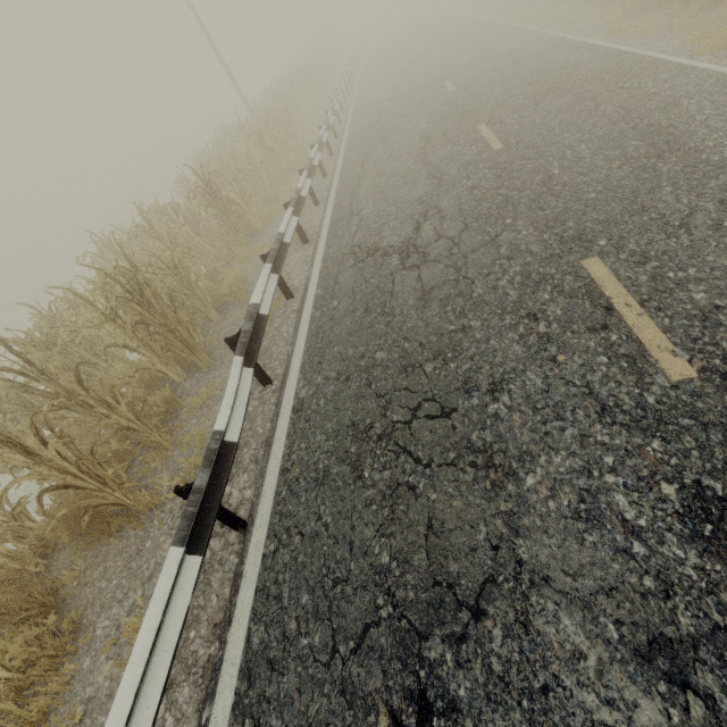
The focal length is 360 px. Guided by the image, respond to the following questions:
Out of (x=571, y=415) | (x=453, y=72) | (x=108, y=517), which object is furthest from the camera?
(x=453, y=72)

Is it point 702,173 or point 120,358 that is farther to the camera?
point 120,358

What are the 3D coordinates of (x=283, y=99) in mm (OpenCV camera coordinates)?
(-3122, -10297, 14172)

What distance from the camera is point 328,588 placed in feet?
8.91

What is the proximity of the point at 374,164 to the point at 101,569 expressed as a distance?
944 centimetres

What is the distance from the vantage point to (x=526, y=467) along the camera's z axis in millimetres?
2729

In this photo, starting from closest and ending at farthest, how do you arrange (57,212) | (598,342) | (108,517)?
(598,342)
(108,517)
(57,212)

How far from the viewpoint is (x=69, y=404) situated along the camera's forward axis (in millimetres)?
4801

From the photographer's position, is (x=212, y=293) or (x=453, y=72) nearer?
(x=212, y=293)

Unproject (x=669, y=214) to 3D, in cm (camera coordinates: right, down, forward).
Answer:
(337, -165, 400)

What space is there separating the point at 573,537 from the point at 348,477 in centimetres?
177

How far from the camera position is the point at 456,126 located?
8617mm

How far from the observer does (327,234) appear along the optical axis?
7348 mm

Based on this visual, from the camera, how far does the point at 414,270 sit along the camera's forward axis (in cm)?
514

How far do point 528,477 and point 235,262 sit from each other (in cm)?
783

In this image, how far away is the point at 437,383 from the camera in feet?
11.8

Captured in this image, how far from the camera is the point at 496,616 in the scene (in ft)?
7.25

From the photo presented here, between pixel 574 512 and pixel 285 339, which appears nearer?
pixel 574 512

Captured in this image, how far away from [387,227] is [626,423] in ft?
16.1

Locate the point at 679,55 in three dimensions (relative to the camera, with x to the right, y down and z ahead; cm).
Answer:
(643, -626, 738)

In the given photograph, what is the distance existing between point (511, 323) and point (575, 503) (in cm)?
189

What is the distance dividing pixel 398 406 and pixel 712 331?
2.64 metres

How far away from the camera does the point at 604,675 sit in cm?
188
